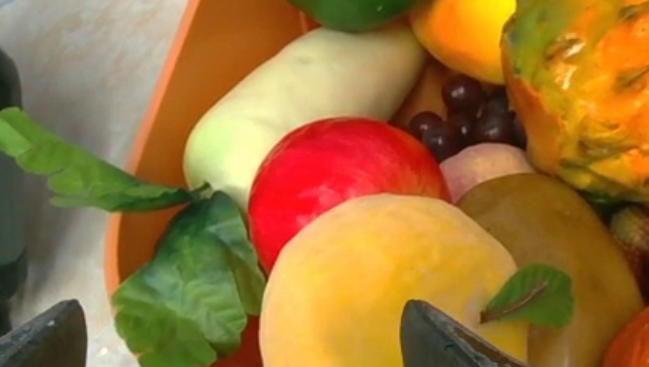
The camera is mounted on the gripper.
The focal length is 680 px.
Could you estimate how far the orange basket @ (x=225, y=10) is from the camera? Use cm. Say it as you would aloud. Thirty-four centimetres
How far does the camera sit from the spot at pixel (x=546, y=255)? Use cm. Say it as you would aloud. Twenty-three centimetres
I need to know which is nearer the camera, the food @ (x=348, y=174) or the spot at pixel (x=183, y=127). The food @ (x=348, y=174)
